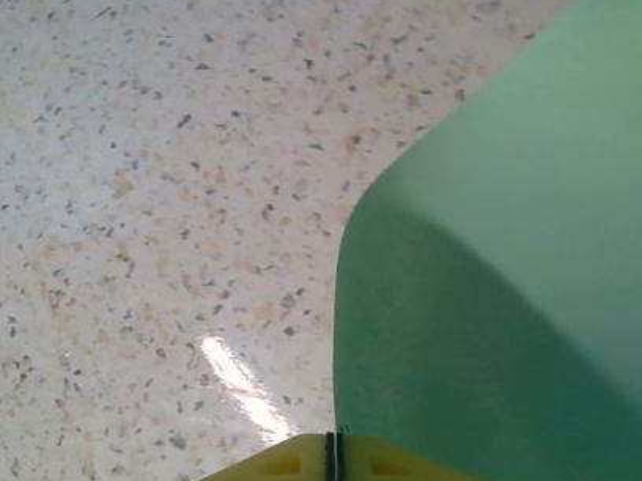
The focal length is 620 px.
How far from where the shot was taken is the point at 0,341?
0.171 m

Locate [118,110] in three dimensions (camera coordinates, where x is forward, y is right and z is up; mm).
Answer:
(166, -54, 35)

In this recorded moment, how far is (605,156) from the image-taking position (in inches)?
4.22

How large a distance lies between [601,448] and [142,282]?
0.107 m

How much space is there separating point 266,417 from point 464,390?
0.142 feet

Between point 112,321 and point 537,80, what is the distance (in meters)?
0.113

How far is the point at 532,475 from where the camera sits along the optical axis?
111mm

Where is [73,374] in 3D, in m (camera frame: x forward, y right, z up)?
(0.158, -0.063, -0.034)

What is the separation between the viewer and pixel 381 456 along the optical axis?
82 millimetres

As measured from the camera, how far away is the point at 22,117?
0.183 m

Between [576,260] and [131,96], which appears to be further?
[131,96]

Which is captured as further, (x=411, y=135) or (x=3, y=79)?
(x=3, y=79)

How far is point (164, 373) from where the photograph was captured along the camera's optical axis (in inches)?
5.73

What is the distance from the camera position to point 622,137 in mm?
106

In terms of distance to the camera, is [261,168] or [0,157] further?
[0,157]

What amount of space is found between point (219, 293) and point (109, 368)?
37 mm

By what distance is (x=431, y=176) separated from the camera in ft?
0.403

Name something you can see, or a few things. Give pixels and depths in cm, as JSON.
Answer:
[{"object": "sheet", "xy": [611, 249], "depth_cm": 10.4}]
